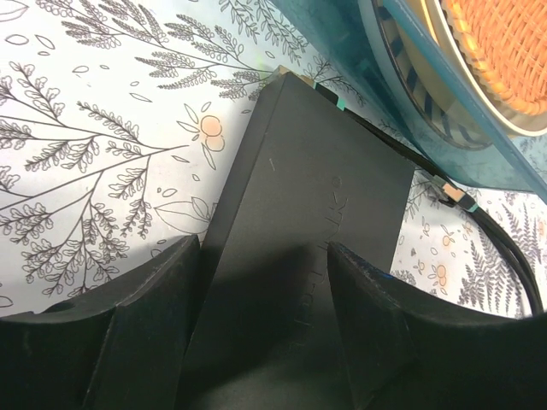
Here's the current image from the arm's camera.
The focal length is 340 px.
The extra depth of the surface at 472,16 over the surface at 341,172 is 3 centimetres.
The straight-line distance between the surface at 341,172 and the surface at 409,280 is 11 centimetres.
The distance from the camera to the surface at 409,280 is 23 centimetres.
